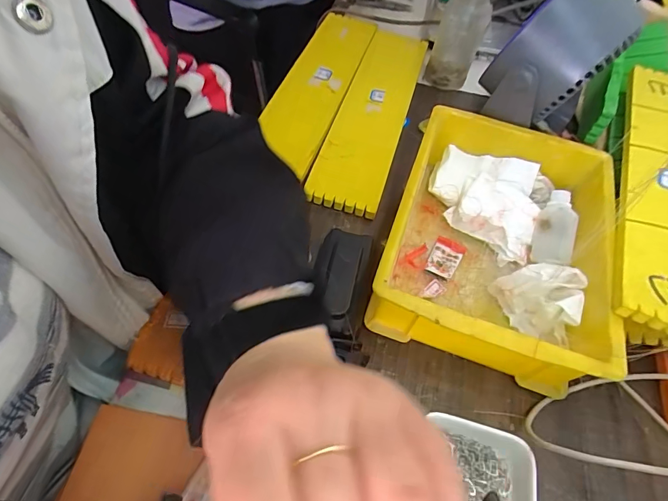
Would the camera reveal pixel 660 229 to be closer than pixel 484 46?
Yes

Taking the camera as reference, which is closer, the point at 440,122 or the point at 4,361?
the point at 4,361

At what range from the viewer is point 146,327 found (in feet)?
1.08

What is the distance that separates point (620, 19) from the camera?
1.205ft

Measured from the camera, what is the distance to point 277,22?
0.83 metres

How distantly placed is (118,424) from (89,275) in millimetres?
116

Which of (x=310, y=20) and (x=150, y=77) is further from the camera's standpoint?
(x=310, y=20)

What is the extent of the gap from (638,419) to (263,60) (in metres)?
0.74

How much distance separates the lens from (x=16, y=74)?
0.16m

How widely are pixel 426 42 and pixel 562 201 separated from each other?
1.192 ft

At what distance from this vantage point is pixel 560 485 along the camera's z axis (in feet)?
1.00

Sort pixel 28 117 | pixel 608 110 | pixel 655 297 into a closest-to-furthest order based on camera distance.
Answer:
pixel 28 117
pixel 655 297
pixel 608 110

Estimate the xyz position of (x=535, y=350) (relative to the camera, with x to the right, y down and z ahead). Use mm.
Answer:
(137, 68, 283)

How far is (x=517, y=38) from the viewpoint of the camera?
413 mm

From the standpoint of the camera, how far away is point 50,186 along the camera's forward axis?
0.652 feet

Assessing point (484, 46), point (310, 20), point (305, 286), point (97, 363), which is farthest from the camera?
point (310, 20)

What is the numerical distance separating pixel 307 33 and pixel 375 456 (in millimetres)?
868

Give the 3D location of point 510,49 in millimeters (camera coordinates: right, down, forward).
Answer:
(179, -205, 423)

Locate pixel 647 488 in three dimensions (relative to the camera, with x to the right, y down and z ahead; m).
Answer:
(0.231, 0.176, 0.309)

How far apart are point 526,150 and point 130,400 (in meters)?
0.44

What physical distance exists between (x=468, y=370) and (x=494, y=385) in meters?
0.02

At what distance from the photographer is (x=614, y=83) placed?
0.47 metres

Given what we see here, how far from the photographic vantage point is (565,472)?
30.9 centimetres
